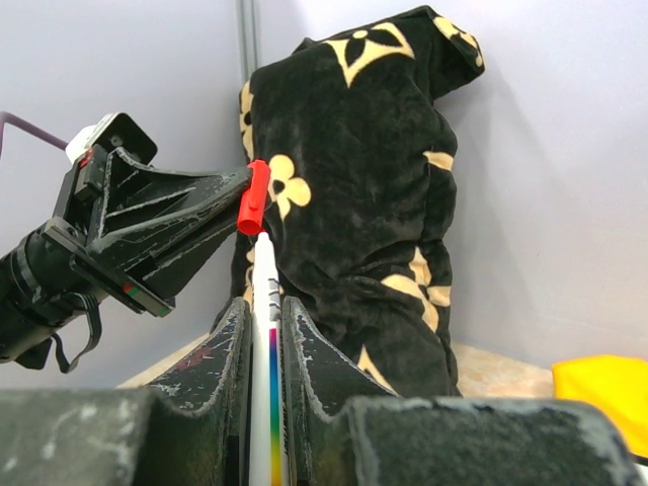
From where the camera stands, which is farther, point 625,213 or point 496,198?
point 496,198

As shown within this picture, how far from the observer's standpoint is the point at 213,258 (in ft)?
2.906

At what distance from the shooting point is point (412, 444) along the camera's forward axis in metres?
0.032

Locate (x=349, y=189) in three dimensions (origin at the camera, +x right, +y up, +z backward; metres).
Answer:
(0.034, 0.073, -0.613)

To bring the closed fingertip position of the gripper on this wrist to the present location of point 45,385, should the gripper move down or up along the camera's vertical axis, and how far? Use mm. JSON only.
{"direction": "down", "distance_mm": 197}

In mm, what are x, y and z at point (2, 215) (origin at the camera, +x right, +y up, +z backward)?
(-426, 37, -538)

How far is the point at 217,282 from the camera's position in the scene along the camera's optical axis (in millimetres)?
904

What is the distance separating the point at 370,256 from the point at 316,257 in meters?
0.073

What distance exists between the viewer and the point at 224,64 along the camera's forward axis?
2.690 ft

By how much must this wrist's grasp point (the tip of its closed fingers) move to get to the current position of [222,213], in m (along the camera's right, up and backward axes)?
(-0.033, 0.036, -0.066)

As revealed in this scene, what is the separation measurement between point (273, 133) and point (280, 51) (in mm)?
281

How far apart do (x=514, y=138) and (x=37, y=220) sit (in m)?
0.714

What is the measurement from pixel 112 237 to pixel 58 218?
31 millimetres

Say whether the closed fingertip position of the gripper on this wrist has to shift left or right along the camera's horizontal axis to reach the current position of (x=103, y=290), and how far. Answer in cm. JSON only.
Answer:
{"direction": "left", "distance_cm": 9.7}

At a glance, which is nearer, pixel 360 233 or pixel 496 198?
pixel 360 233

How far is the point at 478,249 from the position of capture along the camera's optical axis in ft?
2.521

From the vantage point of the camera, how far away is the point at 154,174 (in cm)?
24.4

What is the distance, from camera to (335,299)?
1.886ft

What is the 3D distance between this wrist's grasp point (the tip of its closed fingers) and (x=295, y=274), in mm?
438

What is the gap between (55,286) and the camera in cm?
23.4

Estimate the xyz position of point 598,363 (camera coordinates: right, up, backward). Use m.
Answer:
(0.376, -0.167, -0.634)

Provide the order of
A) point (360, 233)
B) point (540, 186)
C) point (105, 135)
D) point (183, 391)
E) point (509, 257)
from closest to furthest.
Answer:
point (183, 391)
point (105, 135)
point (360, 233)
point (540, 186)
point (509, 257)

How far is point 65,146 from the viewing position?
33.4 cm

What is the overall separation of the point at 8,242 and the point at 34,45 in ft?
0.870

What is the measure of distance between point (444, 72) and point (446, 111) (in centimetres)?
9.3

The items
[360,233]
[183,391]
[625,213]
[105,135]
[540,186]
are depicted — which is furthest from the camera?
[540,186]

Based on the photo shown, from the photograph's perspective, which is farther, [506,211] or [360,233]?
[506,211]
